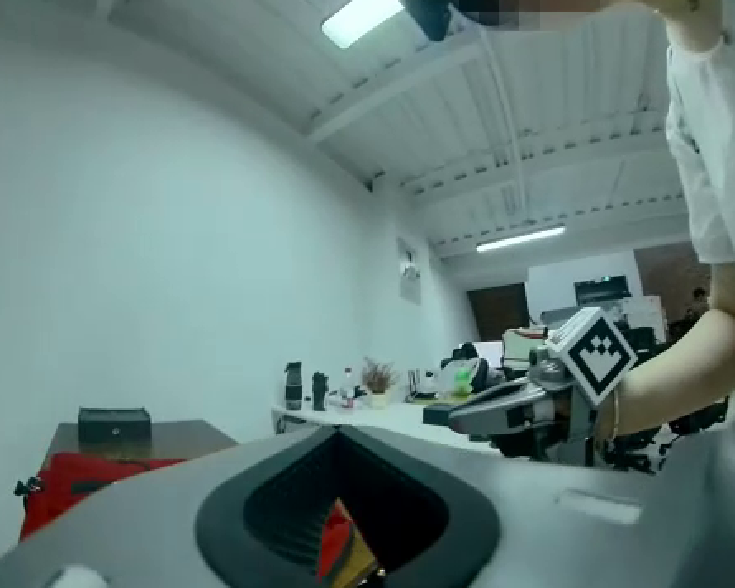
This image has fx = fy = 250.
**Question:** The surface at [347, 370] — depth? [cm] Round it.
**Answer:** 115 cm

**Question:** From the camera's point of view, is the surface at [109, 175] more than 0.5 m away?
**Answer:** yep

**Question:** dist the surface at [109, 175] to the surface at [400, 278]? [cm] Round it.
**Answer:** 205 cm

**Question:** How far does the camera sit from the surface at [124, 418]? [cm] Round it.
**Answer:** 49 cm

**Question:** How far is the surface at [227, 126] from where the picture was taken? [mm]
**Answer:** 1149 mm

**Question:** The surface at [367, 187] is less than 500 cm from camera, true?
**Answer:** yep

